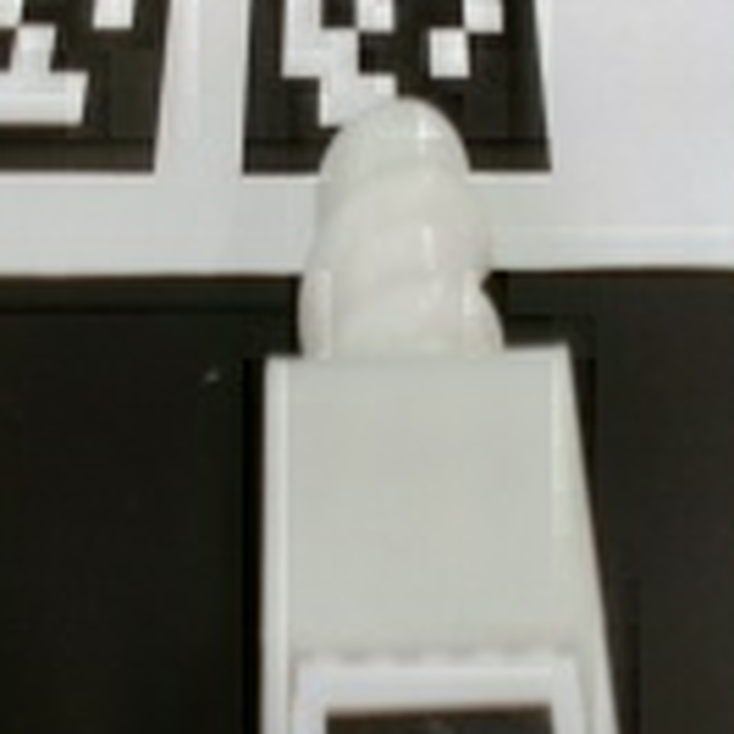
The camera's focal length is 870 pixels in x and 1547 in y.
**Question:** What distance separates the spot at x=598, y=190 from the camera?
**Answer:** 0.134 m

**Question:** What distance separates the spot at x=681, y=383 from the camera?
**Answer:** 0.122 m

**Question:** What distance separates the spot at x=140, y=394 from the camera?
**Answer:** 0.121 m

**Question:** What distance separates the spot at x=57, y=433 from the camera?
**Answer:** 0.118 m

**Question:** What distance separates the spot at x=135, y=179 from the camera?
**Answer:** 0.134 m

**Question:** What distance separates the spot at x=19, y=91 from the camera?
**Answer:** 0.139 m

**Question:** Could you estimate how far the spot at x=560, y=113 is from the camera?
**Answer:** 0.139 m

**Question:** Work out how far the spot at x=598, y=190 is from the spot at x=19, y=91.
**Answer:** 0.091 m

